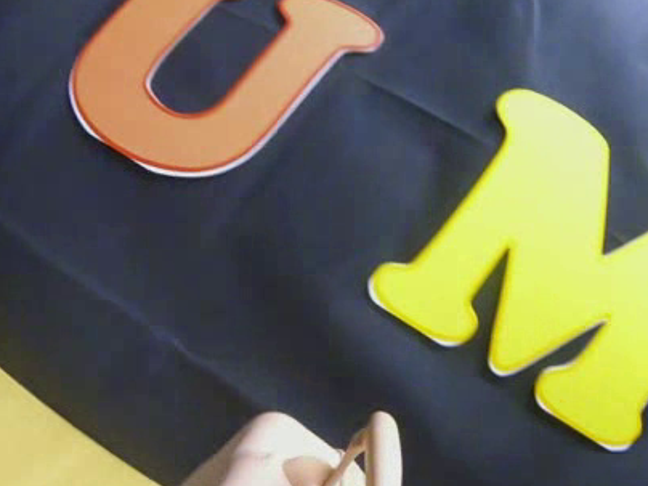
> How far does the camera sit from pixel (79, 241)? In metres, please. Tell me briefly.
Maybe 0.493 m.
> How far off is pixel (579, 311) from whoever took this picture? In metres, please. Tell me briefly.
Estimated at 0.434 m.
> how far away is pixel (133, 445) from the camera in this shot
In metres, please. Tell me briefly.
Pixel (133, 445) sits about 0.496 m away.
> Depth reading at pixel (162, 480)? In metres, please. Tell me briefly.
Depth: 0.494 m.
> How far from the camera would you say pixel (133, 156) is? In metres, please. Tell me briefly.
Roughly 0.490 m.
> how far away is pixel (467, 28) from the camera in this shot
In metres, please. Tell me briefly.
Estimated at 0.474 m.
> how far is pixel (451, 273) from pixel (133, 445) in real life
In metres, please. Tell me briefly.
Roughly 0.399 m in a straight line.
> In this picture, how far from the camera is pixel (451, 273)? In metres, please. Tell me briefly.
Around 0.452 m.
